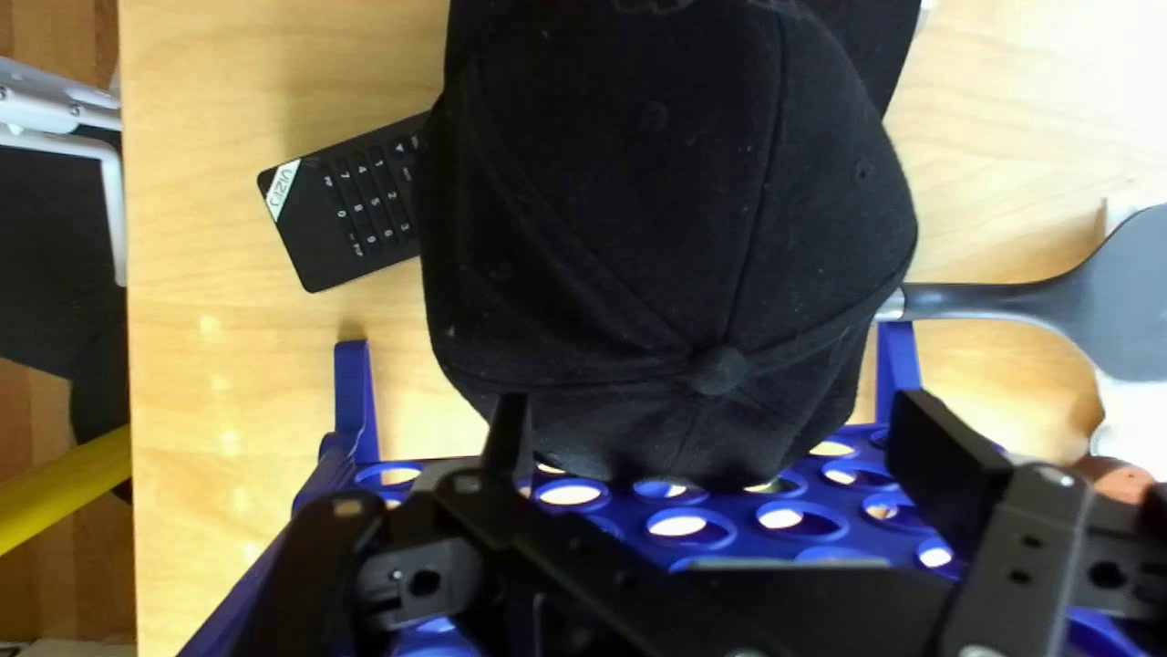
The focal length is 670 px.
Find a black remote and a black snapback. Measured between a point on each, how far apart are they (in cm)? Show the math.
Black remote: pixel (351, 214), depth ≈ 28.5 cm
Black snapback: pixel (675, 201), depth ≈ 18.1 cm
Offset in the image plane ≈ 12.5 cm
Depth offset = 28.5 - 18.1 = 10.4 cm
Straight-line distance = √(offset in the image plane² + depth offset²) = √(12.5² + 10.4²) = 16.3 cm
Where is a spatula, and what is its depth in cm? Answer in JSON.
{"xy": [1122, 287], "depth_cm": 29.7}
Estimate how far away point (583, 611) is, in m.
0.083
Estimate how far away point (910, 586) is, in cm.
9.2
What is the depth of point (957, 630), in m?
0.074
